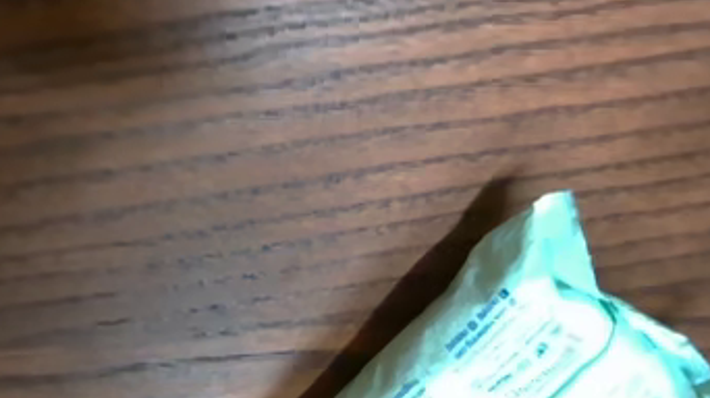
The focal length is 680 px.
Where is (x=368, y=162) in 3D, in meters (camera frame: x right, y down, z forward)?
(0.003, -0.008, 0.142)

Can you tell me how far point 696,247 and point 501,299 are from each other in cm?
7.1

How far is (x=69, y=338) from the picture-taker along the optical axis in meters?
0.138

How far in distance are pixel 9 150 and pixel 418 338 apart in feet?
0.286

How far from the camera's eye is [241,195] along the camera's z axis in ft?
0.450

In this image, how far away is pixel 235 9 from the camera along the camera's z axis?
12.5 centimetres

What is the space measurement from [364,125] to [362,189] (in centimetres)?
1.4

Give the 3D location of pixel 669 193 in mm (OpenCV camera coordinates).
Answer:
(77, -1, 164)

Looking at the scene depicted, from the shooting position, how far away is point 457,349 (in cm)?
13.5

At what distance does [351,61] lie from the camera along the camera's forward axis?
13.3 centimetres

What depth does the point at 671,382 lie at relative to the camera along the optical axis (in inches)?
5.65

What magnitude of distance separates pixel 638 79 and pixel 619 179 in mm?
24

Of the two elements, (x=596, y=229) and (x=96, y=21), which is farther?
(x=596, y=229)

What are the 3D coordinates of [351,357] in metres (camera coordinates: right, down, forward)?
(-0.001, 0.037, 0.156)

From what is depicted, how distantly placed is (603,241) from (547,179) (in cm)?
2.4

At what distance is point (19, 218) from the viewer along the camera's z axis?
12.8cm

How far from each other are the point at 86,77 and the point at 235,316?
0.057 m

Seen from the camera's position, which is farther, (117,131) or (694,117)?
(694,117)

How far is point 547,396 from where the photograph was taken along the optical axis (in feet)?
0.457

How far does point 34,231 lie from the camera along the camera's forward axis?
5.08 inches

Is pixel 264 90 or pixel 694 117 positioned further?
pixel 694 117
